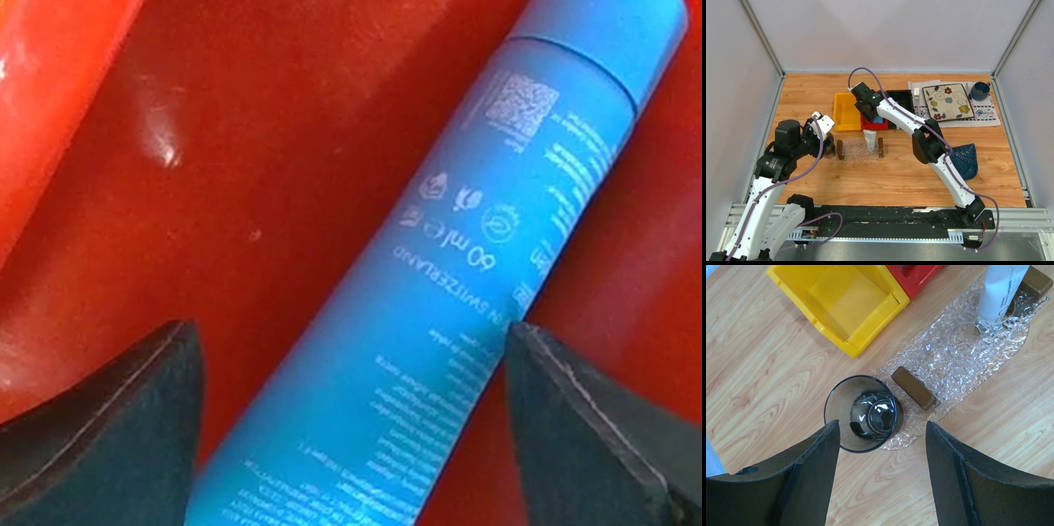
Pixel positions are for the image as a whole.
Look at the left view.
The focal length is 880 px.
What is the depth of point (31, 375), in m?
0.160
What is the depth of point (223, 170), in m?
0.162
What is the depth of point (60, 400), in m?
0.105
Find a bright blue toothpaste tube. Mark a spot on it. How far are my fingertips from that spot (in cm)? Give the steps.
Where the fingertips would meet: at (327, 342), depth ≈ 14.9 cm
Bright blue toothpaste tube: at (433, 341), depth ≈ 13.4 cm
Forward = object depth − fingertip depth = 13.4 − 14.9 = -1.5 cm
Right of the fingertips ≈ 1.7 cm
Down from the fingertips ≈ -0.2 cm
Distance = √(forward² + right² + down²) = √((-1.5)² + 1.7² + (-0.2)²) = 2.3 cm
